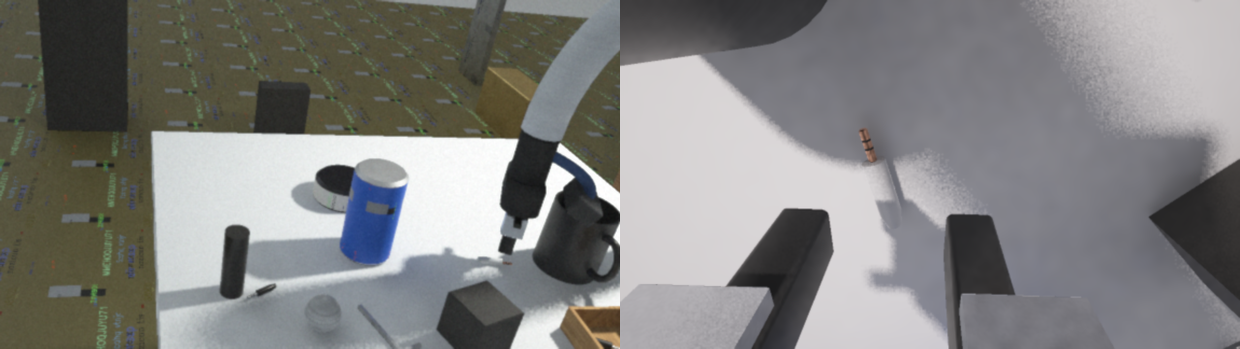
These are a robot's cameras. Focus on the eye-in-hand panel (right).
<question>What depth would a depth sensor at the camera report for the spot at pixel [1065, 161], in centimeters? Return JSON.</question>
<answer>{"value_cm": 13.0}</answer>
<question>Depth of the plug at pixel [881, 184] from the viewer, in centimeters? Return JSON.</question>
<answer>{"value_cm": 12.4}</answer>
<question>How far back from the lens is the spot at pixel [781, 65], in centimeters? Return JSON.</question>
<answer>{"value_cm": 11.4}</answer>
<question>Which of the two, the spot at pixel [914, 23] or the spot at pixel [909, 245], is further from the camera? Return JSON.</question>
<answer>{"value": "spot at pixel [909, 245]"}</answer>
